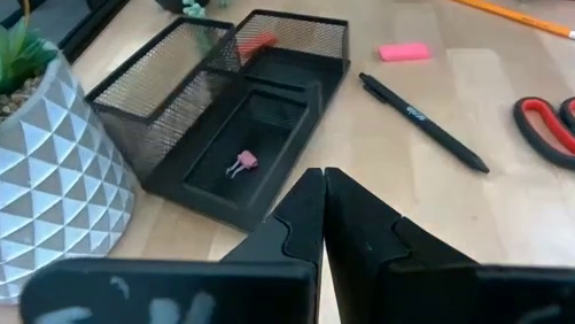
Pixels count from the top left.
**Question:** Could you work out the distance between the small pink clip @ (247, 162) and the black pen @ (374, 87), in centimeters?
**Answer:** Around 13.9 centimeters, point to point.

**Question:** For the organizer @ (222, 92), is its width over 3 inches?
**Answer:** yes

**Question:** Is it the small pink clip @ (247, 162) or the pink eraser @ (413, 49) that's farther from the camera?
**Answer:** The farther one is the pink eraser.

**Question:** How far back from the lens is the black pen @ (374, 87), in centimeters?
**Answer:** Roughly 34.3 centimeters from the viewpoint.

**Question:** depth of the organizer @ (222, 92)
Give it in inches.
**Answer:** That's 11.9 inches.

